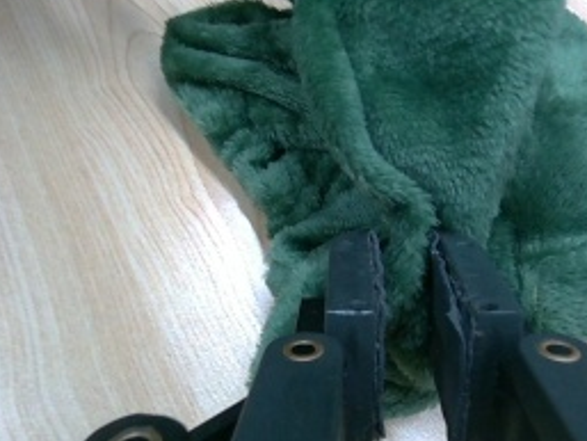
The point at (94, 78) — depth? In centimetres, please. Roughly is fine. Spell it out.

Twenty centimetres.

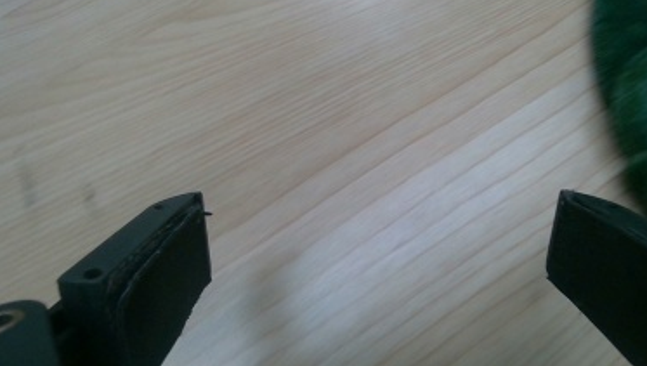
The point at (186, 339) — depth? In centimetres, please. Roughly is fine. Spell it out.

Twelve centimetres.

